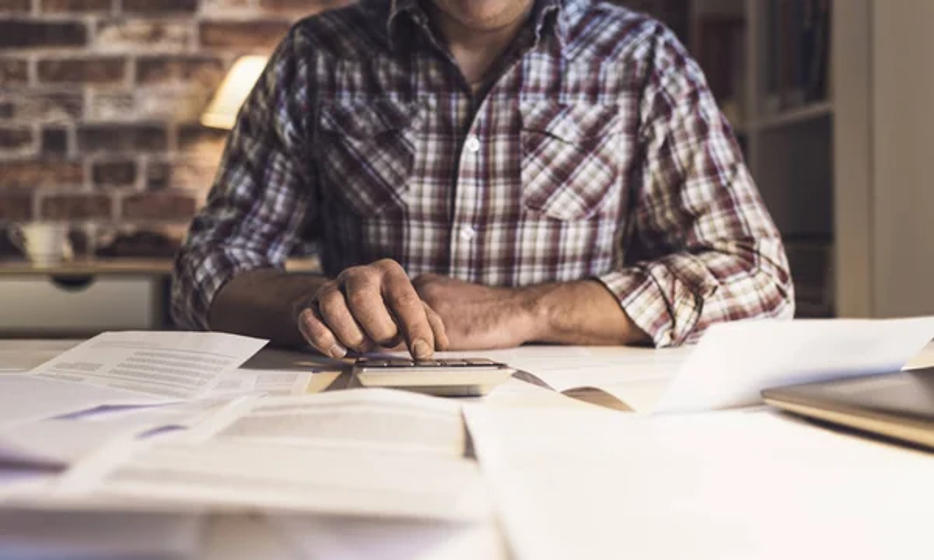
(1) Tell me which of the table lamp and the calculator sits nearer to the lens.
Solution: The calculator.
